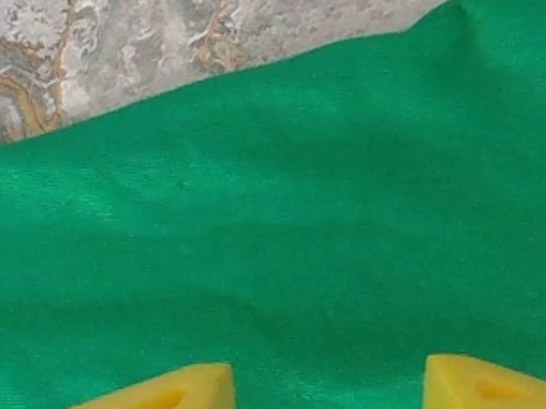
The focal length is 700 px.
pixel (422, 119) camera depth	16 cm
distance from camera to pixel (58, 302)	17 cm
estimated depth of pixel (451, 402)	8 cm
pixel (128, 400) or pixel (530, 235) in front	pixel (128, 400)
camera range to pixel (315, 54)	16 cm
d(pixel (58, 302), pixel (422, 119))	10 cm
